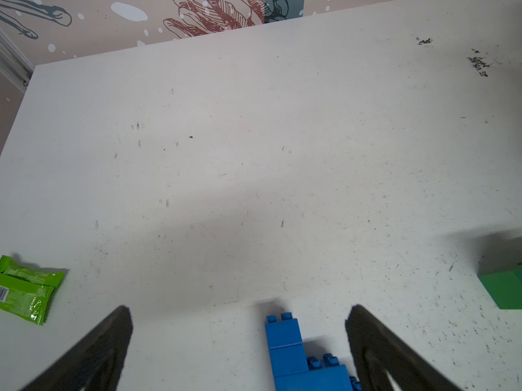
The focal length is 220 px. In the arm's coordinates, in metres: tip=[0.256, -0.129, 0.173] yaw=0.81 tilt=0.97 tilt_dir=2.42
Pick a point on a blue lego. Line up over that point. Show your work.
Blue lego: at (300, 372)
Going straight down, the gripper lands at: (245, 317)
Error right in the image ~ 0.048 m
Error up in the image ~ -0.040 m
Image right, in the arm's axes = (cos(yaw), sin(yaw)) = (cos(0.81), sin(0.81)) = (0.689, 0.724)
Image up, in the arm's axes = (-sin(yaw), cos(yaw)) = (-0.724, 0.689)
Move = error right * image right + error up * image up = 0.048 * (0.689, 0.724) + (-0.040) * (-0.724, 0.689) = (0.062, 0.007) m
New position = tip + move = (0.256, -0.129) + (0.062, 0.007) = (0.318, -0.122) m
Length of the move = sqrt(0.062**2 + 0.007**2) = 0.062 m
Lined up before the move (within 0.02 m)? 0.062 >= 0.02, so no
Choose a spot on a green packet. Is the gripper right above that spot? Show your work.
Green packet: at (20, 288)
Going straight down, the gripper lands at: (245, 317)
Error right in the image ~ -0.260 m
Error up in the image ~ 0.027 m
Image right, in the arm's axes = (cos(yaw), sin(yaw)) = (cos(0.81), sin(0.81)) = (0.689, 0.724)
Image up, in the arm's axes = (-sin(yaw), cos(yaw)) = (-0.724, 0.689)
Move = error right * image right + error up * image up = -0.260 * (0.689, 0.724) + 0.027 * (-0.724, 0.689) = (-0.199, -0.170) m
New position = tip + move = (0.256, -0.129) + (-0.199, -0.170) = (0.057, -0.299) m
Length of the move = sqrt((-0.199)**2 + (-0.170)**2) = 0.262 m
Lined up (within 0.02 m)? 0.262 >= 0.02, so no
